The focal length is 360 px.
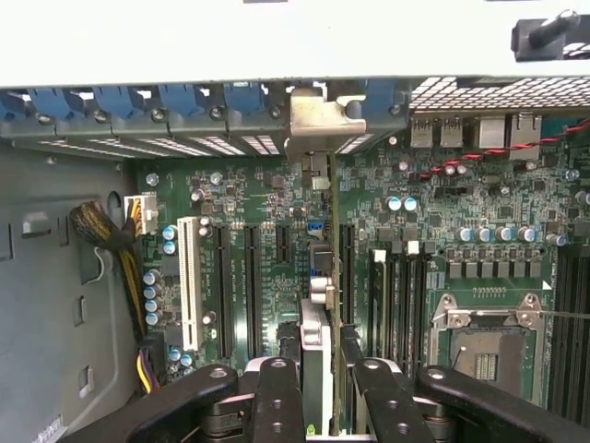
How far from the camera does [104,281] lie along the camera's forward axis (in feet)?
0.69

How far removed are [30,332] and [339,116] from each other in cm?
15.4

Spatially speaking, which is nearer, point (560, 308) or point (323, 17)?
point (323, 17)

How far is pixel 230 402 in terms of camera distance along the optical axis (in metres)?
0.10

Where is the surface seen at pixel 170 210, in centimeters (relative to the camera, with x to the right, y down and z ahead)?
(-8.1, -1.0, 23.7)

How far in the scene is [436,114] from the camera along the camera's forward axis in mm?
201

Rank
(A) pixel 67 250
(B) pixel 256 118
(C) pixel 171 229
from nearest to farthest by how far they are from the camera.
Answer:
(B) pixel 256 118
(A) pixel 67 250
(C) pixel 171 229

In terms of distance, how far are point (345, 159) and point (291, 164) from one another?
34 millimetres

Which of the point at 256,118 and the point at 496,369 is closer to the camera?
the point at 256,118

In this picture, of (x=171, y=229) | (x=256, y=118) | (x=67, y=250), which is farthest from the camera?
(x=171, y=229)

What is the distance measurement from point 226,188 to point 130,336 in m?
0.12

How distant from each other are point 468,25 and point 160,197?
0.20 metres

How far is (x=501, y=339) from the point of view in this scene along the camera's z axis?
9.49 inches

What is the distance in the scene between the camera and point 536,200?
0.765 feet

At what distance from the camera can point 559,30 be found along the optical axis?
0.251 feet

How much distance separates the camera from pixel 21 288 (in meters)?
0.15

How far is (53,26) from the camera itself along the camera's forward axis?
0.08 metres

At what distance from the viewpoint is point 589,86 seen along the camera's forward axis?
5.99 inches

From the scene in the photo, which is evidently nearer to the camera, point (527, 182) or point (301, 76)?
point (301, 76)

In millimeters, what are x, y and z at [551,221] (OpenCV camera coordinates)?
(168, -3, 234)

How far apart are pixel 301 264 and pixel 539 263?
6.02 inches

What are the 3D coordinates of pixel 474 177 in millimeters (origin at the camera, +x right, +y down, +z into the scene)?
(116, -31, 232)

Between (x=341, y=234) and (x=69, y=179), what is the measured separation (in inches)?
6.08
